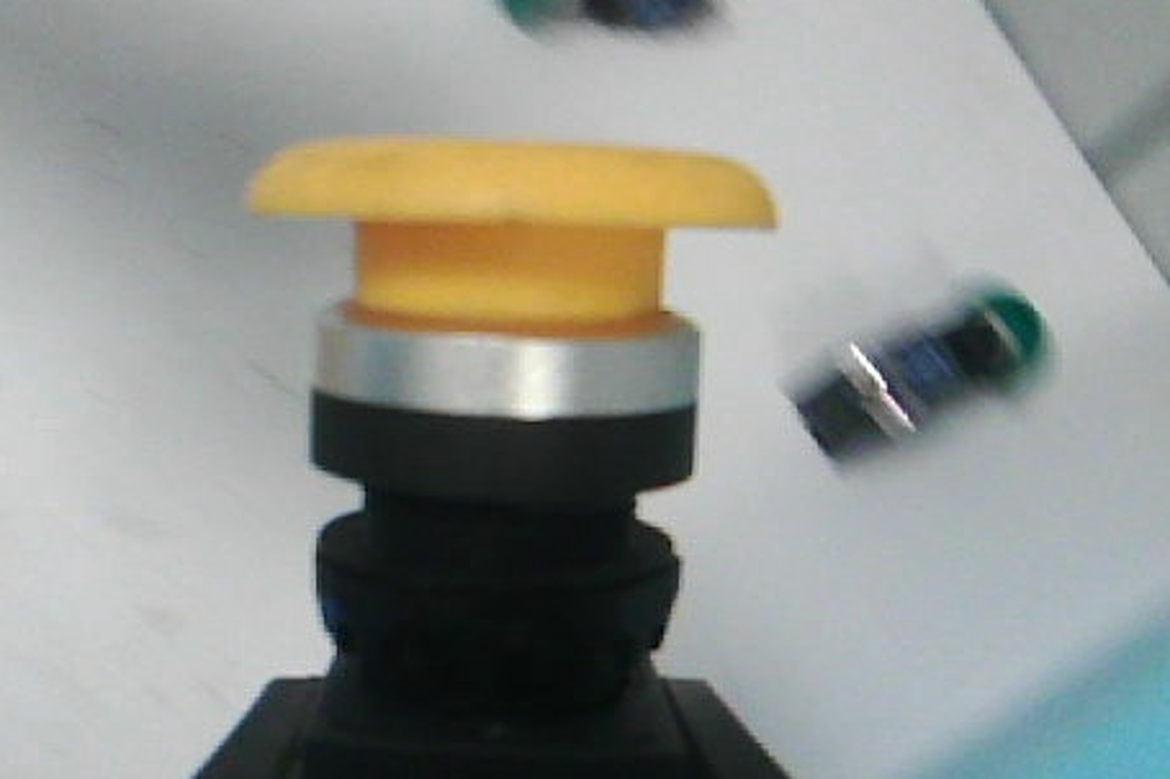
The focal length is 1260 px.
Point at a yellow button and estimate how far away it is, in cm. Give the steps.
Pixel: (505, 237)
Endpoints: (506, 330), (516, 142)
Size in the image = √((516 − 506)² + (330 − 142)²) = 188 px
Real size ≈ 1.3 cm
Distance = focal length × real size / size in the image = 1260 × 1.3 / 188 = 8.7 cm
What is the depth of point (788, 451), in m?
0.42
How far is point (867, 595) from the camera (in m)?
0.41
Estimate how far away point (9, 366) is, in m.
0.34
